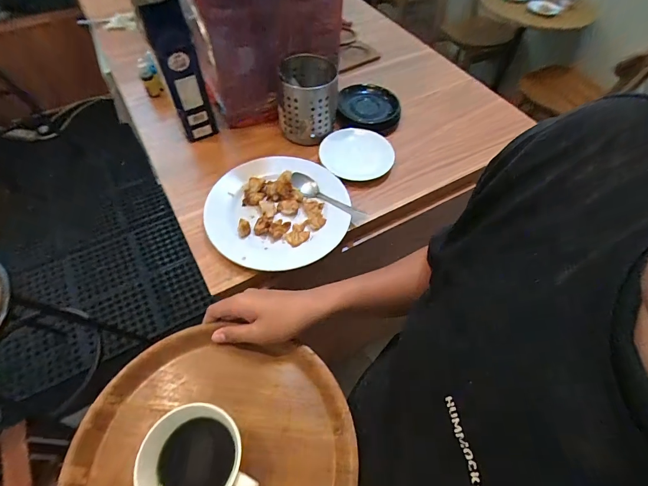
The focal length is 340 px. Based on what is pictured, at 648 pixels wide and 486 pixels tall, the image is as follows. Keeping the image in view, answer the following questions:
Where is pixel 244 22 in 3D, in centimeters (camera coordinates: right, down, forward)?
(-14.2, -39.7, 61.3)

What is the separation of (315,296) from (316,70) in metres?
0.501

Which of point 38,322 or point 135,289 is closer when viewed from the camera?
point 38,322

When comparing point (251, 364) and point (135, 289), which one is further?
point (135, 289)

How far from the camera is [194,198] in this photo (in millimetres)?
629

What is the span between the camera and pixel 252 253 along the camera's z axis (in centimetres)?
56.4

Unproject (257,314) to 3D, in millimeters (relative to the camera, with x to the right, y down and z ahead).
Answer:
(-81, 87, 413)

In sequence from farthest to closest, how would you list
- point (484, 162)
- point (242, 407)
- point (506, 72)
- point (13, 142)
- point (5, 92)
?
point (13, 142)
point (5, 92)
point (506, 72)
point (484, 162)
point (242, 407)

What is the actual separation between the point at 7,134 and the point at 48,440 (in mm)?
1967

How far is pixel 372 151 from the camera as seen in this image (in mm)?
702

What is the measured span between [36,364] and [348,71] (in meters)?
1.621

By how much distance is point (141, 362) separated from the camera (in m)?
0.410

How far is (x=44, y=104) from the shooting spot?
6.991ft

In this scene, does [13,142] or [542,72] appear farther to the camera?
[13,142]

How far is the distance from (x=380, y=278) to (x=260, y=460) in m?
0.253

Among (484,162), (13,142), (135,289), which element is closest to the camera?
(484,162)

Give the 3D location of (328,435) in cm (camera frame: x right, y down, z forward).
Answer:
(0.5, 22.2, 39.2)

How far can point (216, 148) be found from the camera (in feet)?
2.344

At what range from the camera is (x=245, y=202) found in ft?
2.036

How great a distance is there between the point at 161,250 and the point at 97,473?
1486 millimetres

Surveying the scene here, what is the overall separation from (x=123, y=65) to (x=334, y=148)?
54.2cm

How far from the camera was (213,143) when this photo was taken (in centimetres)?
71.1

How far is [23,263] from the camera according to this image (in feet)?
5.564
